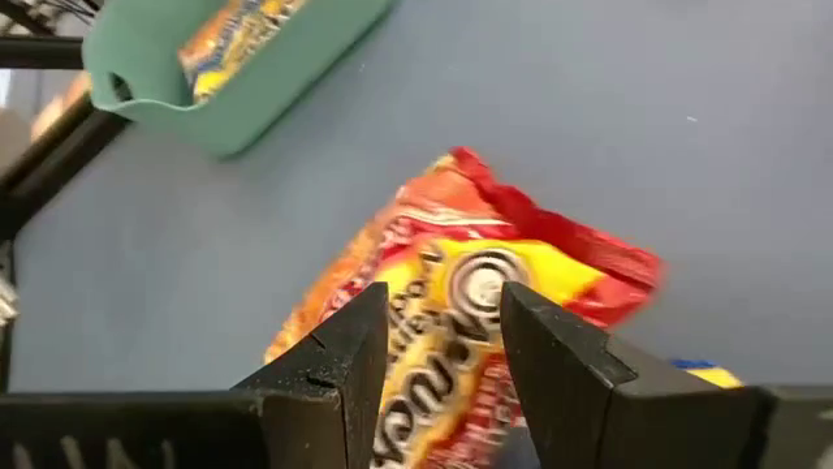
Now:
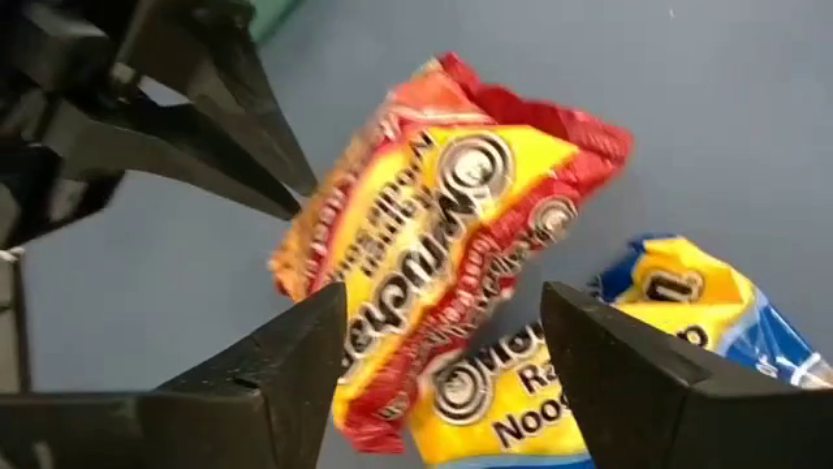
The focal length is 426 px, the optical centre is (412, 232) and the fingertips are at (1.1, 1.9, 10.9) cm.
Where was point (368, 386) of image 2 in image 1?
out of view
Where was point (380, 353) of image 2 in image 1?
out of view
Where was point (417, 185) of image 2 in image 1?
[428, 298]
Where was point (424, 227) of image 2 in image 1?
[435, 346]
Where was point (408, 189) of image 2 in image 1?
[418, 302]
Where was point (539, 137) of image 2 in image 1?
[560, 259]
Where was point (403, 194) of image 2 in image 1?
[412, 307]
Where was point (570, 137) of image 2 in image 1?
[595, 261]
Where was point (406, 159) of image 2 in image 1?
[416, 270]
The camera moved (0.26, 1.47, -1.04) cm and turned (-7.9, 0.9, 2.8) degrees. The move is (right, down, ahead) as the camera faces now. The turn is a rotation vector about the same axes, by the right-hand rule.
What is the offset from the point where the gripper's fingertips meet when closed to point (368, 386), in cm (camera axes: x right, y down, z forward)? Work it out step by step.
Same point in image 1: out of view, so can't triangulate
Estimated depth ≈ 13.8 cm
Right of the camera = (x - centre x) * depth / focal length = (368 - 412) * 13.8 / 426 = -1.4 cm
Down from the camera = (y - centre y) * depth / focal length = (386 - 232) * 13.8 / 426 = 5.0 cm
Offset = (right, down, depth) - fingertips = (-1.4, 5.0, 13.8) - (1.1, 1.9, 10.9) = (-2.5, 3.1, 2.9) cm
Would closing now pinch that exact spot? no
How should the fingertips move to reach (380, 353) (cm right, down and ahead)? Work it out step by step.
Same point in image 1: out of view, so can't triangulate
Estimated depth ≈ 13.7 cm
Right of the camera = (x - centre x) * depth / focal length = (380 - 412) * 13.7 / 426 = -1.0 cm
Down from the camera = (y - centre y) * depth / focal length = (353 - 232) * 13.7 / 426 = 3.9 cm
Offset = (right, down, depth) - fingertips = (-1.0, 3.9, 13.7) - (1.1, 1.9, 10.9) = (-2.1, 2.0, 2.8) cm
Would closing now pinch that exact spot? no
